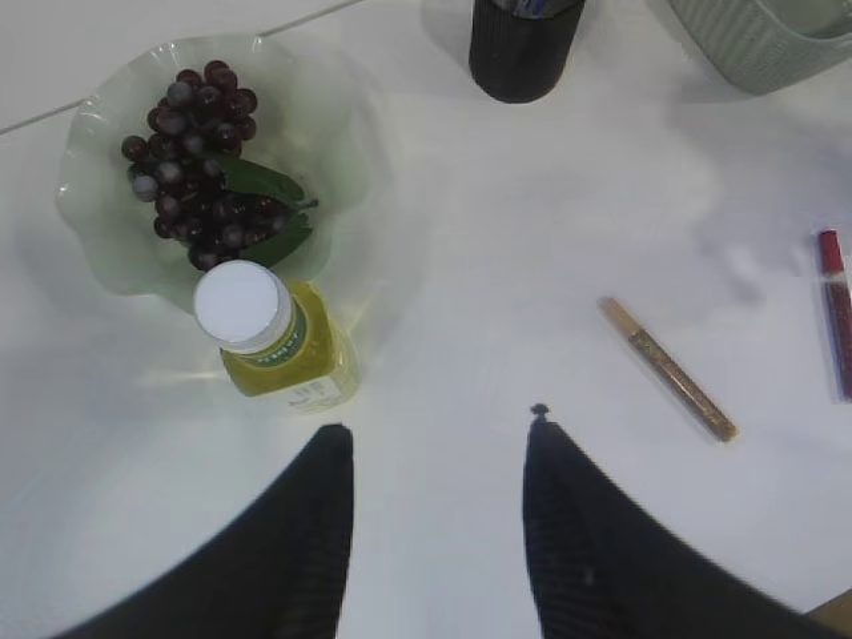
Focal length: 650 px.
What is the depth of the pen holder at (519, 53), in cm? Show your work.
Physical size ≈ 7.7 cm
Opposite edges: (470, 51), (567, 51)
Size in pixels = 567 - 470 = 97 px
Distance = focal length × physical size / size in pixels = 650 × 7.7 / 97 = 51.6 cm
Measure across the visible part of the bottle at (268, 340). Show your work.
Physical size ≈ 6.1 cm
Opposite edges: (225, 366), (325, 307)
Size in pixels = √((325 - 225)² + (366 - 307)²) = 116 px
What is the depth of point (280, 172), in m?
0.526
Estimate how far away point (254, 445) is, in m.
0.474
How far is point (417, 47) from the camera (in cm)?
56.5
